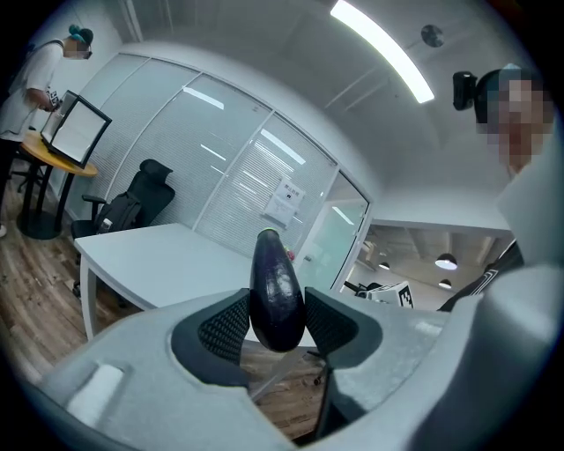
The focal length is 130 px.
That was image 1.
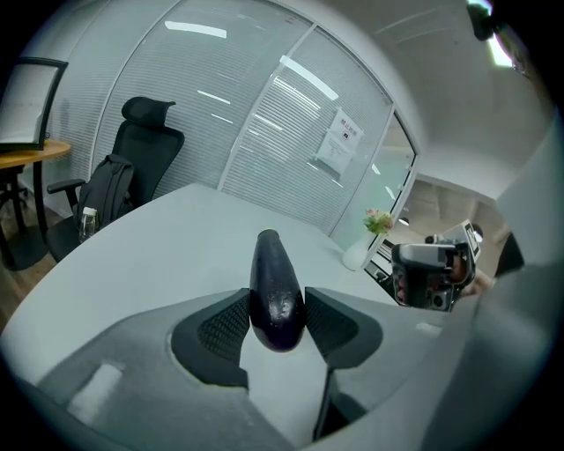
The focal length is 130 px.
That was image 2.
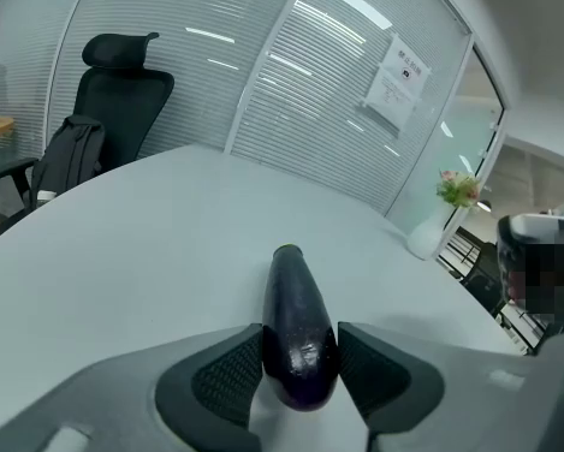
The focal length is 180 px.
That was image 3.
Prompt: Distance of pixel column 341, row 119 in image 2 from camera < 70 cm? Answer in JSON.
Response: {"result": false}

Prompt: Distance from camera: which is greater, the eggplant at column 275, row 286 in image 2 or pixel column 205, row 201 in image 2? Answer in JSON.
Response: {"result": "pixel column 205, row 201 in image 2"}

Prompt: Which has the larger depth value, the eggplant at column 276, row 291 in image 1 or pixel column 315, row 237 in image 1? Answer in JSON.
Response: {"result": "pixel column 315, row 237 in image 1"}

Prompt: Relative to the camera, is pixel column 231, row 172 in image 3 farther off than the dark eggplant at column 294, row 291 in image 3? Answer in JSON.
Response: {"result": true}

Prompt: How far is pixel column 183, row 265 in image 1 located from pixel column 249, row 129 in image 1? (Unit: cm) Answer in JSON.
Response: {"result_cm": 150}

